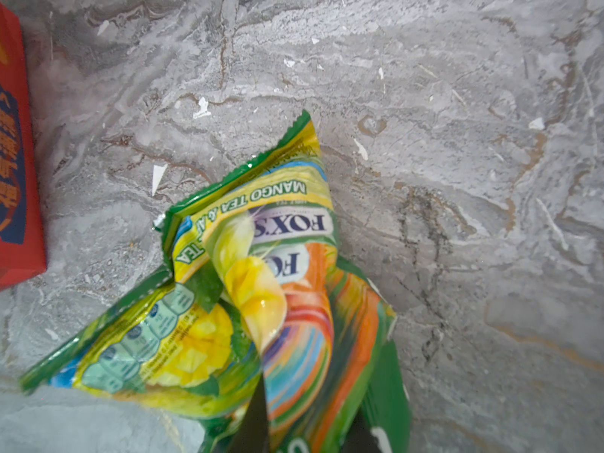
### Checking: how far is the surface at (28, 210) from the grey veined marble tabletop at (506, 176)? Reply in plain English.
The distance of the surface at (28, 210) from the grey veined marble tabletop at (506, 176) is about 27.2 centimetres.

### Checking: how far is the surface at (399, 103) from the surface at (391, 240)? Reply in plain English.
The distance of the surface at (399, 103) from the surface at (391, 240) is about 6.8 centimetres.

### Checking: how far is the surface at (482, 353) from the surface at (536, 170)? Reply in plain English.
The distance of the surface at (482, 353) from the surface at (536, 170) is about 8.0 centimetres.

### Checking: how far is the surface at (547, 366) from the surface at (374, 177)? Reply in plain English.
The distance of the surface at (547, 366) from the surface at (374, 177) is about 10.2 centimetres.

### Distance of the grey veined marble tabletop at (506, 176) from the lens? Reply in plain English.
From where the picture was taken, the grey veined marble tabletop at (506, 176) is about 11.6 centimetres away.

